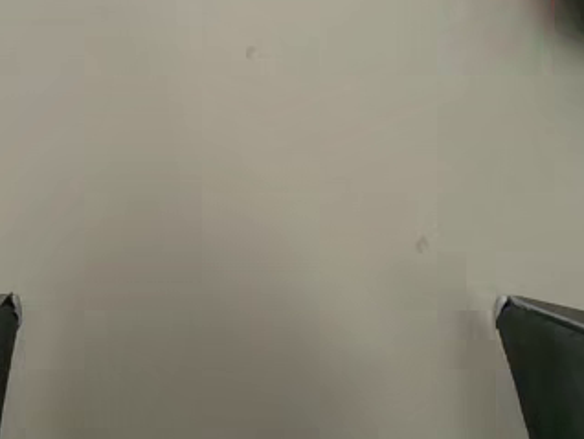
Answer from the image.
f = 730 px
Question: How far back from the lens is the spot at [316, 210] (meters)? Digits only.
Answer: 0.118

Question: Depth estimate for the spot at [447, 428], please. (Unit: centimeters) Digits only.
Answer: 10.7

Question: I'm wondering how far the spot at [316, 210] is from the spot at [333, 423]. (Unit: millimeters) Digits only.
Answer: 34

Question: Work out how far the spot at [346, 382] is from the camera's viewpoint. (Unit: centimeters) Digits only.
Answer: 10.9

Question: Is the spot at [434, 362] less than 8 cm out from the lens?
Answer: No.

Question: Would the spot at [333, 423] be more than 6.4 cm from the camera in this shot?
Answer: Yes.

